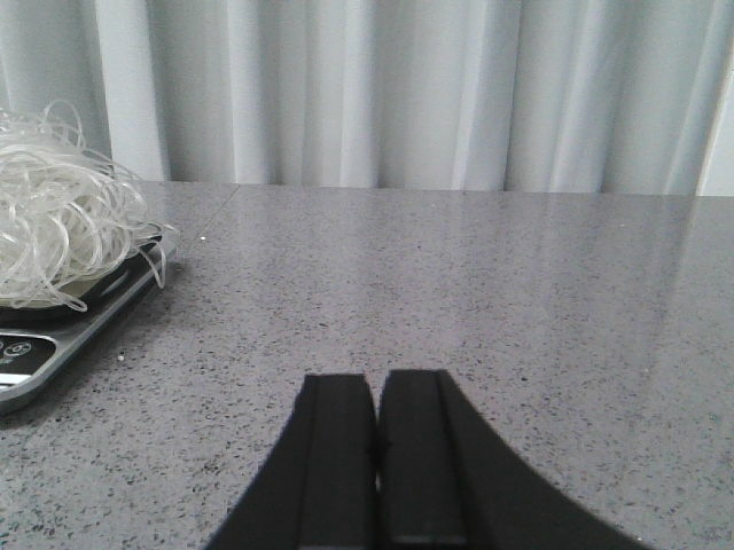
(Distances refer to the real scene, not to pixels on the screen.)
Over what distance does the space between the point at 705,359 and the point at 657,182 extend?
444 mm

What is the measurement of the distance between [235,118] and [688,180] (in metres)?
0.560

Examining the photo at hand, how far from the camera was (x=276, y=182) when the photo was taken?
70.7 cm

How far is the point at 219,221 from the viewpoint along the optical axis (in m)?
0.551

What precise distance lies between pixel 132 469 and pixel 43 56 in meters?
0.587

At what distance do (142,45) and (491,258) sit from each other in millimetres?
448

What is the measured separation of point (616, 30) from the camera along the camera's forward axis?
0.636 m

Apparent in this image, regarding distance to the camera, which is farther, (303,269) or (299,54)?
(299,54)

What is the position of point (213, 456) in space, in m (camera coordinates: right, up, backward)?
(-0.065, -0.084, -0.246)

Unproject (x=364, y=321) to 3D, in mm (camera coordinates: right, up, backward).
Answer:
(1, -39, -367)

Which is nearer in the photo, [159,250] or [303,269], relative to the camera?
[159,250]

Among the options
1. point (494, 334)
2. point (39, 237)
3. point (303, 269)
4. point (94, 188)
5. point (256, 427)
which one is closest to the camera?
point (256, 427)

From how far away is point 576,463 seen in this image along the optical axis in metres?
0.249

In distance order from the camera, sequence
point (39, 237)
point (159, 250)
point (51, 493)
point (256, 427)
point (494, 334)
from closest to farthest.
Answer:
point (51, 493), point (256, 427), point (39, 237), point (494, 334), point (159, 250)

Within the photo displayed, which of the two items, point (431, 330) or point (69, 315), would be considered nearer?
point (69, 315)

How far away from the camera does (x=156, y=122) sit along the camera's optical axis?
25.92 inches

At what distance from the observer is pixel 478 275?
44.4cm

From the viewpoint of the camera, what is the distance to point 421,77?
0.677m

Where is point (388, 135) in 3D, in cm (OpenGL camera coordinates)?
(3.1, 15.7, -70.1)

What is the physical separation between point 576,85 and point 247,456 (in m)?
0.583

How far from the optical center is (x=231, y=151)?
701 mm

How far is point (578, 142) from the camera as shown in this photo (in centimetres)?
68.5

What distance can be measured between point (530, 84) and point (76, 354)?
22.79 inches
